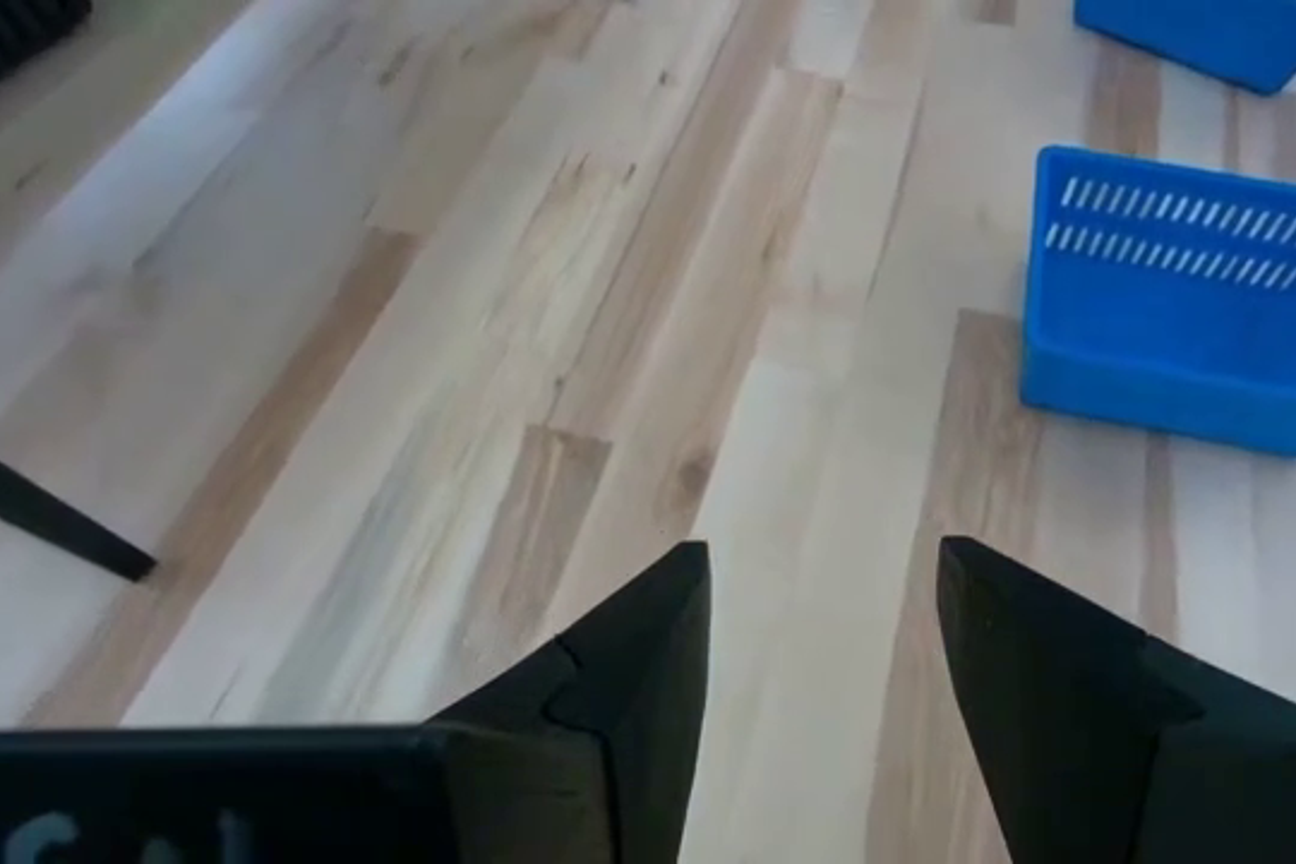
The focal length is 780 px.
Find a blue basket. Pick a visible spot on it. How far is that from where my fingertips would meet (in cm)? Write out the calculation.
Where the fingertips would meet: pixel (823, 575), depth ~ 11.0 cm
Blue basket: pixel (1227, 320), depth ~ 37.3 cm
Forward = object depth - fingertip depth = 37.3 - 11.0 = 26.3 cm
Right of the fingertips ~ 22.0 cm
Down from the fingertips ~ -7.7 cm
Distance = sqrt(forward**2 + right**2 + down**2) = sqrt(26.3**2 + 22.0**2 + (-7.7)**2) = 35.1 cm
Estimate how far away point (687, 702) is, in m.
0.087
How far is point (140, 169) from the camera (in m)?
0.410
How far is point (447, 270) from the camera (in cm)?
38.1
